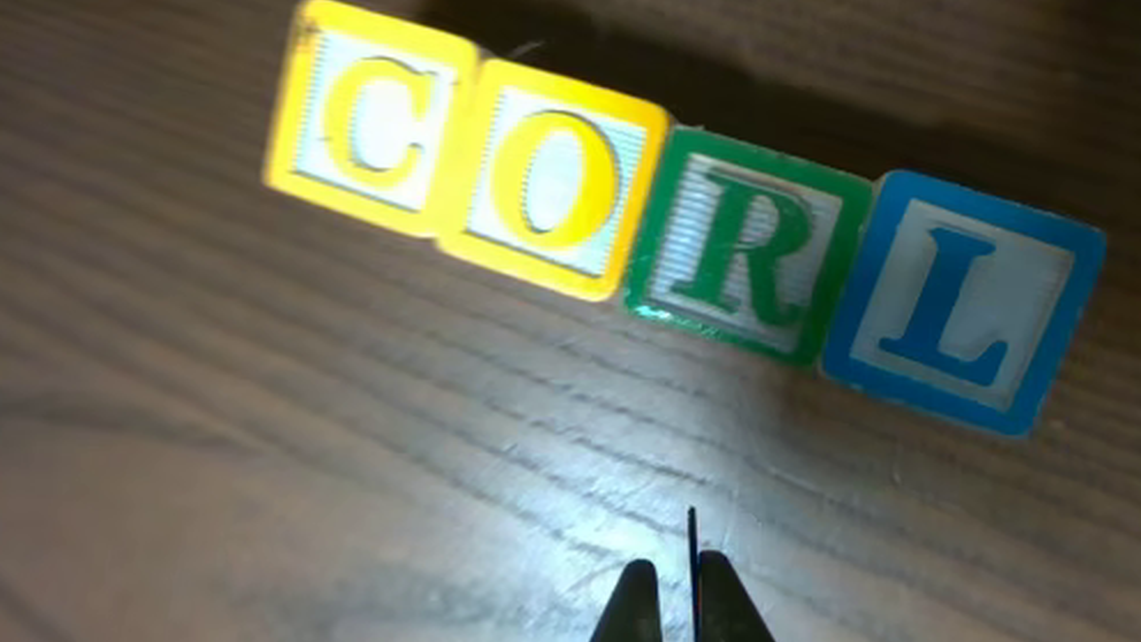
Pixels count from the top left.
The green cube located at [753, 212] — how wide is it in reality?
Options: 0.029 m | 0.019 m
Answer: 0.029 m
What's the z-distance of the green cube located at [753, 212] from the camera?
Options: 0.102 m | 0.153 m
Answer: 0.102 m
